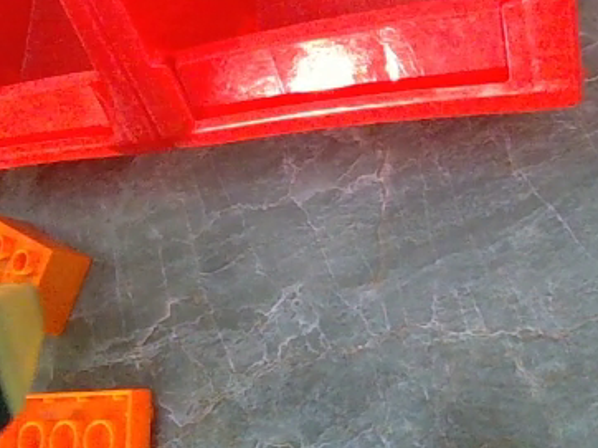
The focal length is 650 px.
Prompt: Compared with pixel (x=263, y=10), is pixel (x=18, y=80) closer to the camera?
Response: Nope.

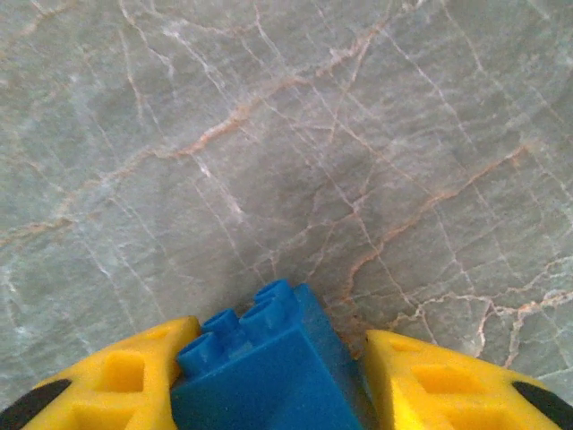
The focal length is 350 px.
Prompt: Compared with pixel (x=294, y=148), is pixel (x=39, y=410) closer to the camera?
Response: Yep.

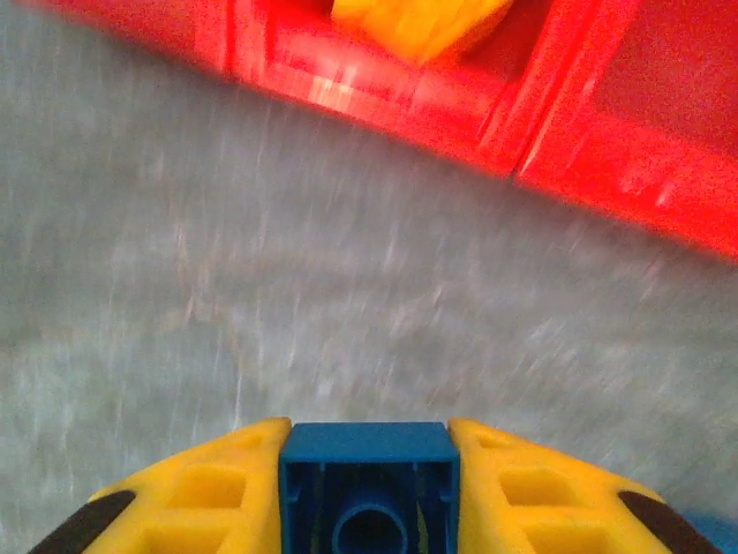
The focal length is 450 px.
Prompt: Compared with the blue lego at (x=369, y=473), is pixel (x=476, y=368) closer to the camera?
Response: Nope.

